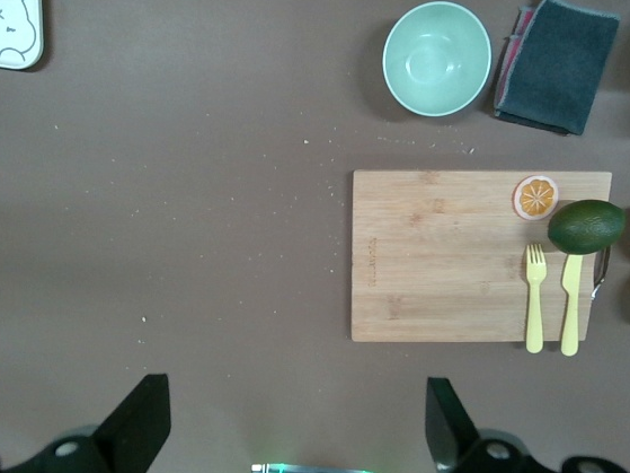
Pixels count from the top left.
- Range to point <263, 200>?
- 575 mm
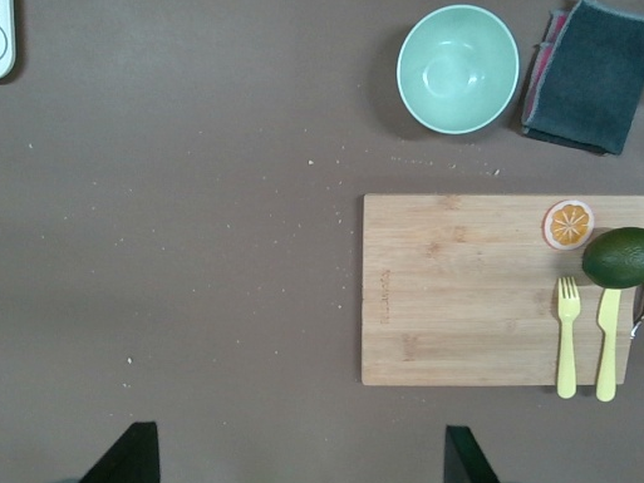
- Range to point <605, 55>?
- 500 mm
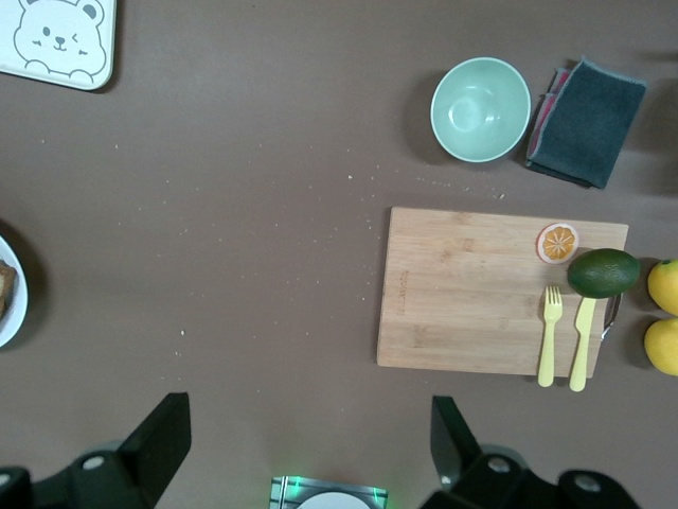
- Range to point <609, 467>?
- 660 mm
